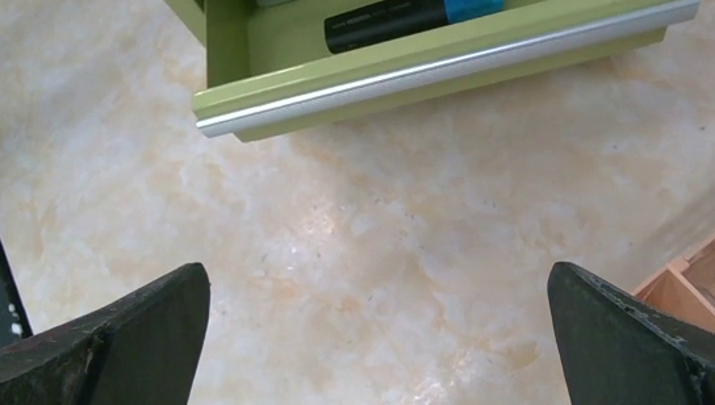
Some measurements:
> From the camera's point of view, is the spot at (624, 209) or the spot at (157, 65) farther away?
The spot at (157, 65)
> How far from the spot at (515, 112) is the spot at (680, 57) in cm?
11.6cm
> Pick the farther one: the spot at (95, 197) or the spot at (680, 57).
The spot at (95, 197)
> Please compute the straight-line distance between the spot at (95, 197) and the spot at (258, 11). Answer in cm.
21.1cm
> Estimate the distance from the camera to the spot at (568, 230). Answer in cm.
34.9cm
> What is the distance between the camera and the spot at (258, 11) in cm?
37.4cm
